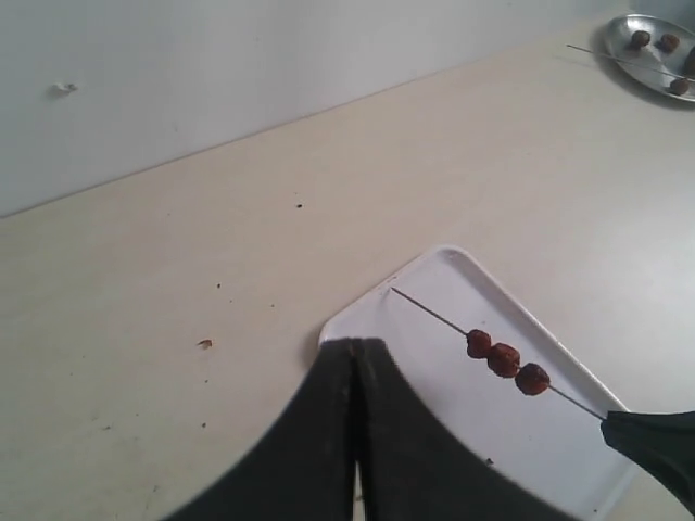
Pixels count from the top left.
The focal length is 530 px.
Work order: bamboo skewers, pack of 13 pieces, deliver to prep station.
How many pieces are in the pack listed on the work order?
The pack has 13 pieces.
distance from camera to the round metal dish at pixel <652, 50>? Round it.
Seen from the camera, the round metal dish at pixel <652, 50> lies at a depth of 33 in.
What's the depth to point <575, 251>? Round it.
In camera coordinates, point <575, 251> has a depth of 23 in.
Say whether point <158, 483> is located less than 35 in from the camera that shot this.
Yes
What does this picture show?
It shows a view from a gripper's camera of a skewer with three reddish-brown pieces over a white tray, with a metal dish of similar pieces farther back on the table.
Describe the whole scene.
A pale tabletop with scattered dark specks holds a white rectangular tray, with a thin skewer carrying three reddish-brown pieces lying over it. In the top right corner is a round metal dish with more brown pieces and another thin stick. Dark gripper parts reach in from the bottom and the right side.
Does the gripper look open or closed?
It is hard to tell.
